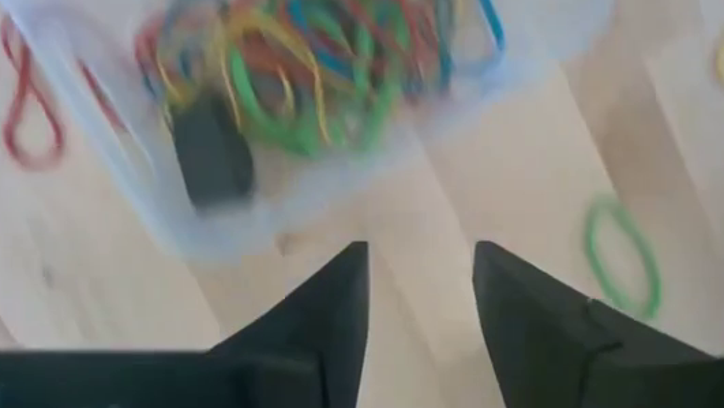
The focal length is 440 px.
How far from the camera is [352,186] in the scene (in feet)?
0.789

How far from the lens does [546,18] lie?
0.808 feet

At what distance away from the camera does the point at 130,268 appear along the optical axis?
229mm

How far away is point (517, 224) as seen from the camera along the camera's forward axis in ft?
0.833

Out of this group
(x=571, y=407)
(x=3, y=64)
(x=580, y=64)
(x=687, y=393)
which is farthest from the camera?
(x=580, y=64)

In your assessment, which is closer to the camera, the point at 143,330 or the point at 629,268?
the point at 143,330

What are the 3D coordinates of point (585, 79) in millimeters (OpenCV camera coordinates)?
(130, -72, 252)

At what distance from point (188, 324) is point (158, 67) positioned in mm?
133

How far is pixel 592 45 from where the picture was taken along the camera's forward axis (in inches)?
9.88

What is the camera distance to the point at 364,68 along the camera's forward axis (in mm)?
198

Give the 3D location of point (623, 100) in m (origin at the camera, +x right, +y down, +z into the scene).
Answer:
(0.155, -0.061, 0.256)

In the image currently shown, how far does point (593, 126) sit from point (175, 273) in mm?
247

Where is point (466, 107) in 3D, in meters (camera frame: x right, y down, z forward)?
(0.058, -0.054, 0.245)

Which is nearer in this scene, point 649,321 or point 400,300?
point 400,300

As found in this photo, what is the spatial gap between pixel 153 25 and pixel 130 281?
0.131m

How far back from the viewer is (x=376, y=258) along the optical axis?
245mm

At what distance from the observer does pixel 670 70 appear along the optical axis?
258 mm

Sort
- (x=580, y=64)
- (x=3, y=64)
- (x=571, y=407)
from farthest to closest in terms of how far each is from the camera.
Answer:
(x=580, y=64) > (x=3, y=64) > (x=571, y=407)

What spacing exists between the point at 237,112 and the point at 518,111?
153mm

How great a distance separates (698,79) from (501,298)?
26.4 centimetres

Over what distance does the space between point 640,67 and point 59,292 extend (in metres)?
0.342

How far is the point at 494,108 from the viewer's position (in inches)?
9.72
